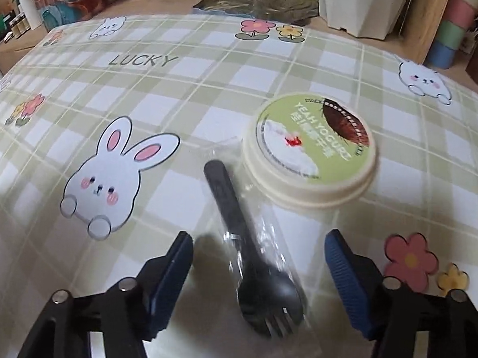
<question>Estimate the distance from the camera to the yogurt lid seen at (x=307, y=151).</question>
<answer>approx. 14.0 centimeters</answer>
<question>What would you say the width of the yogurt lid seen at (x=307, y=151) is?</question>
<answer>approx. 8.3 centimeters</answer>
